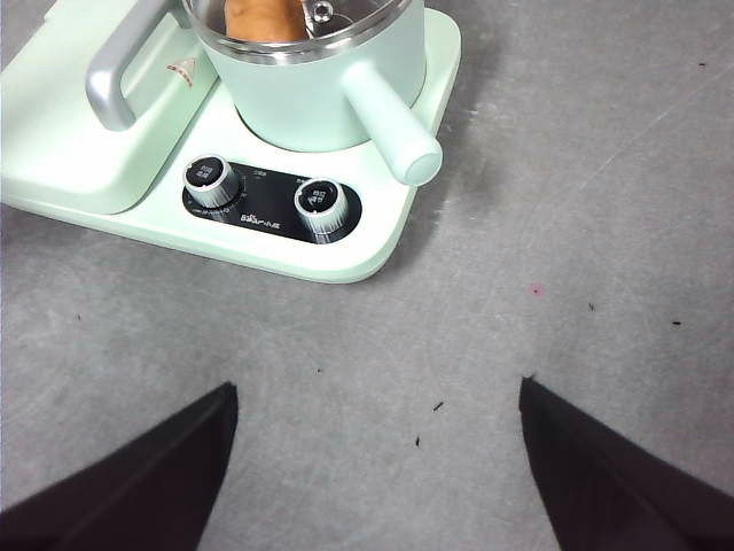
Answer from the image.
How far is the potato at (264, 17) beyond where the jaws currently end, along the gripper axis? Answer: 26.5 cm.
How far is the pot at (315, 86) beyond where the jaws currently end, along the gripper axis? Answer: 23.6 cm.
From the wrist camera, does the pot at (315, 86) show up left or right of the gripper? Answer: Left.
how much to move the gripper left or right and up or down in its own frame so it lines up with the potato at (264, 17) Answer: Left 7.2 cm, up 10.5 cm.
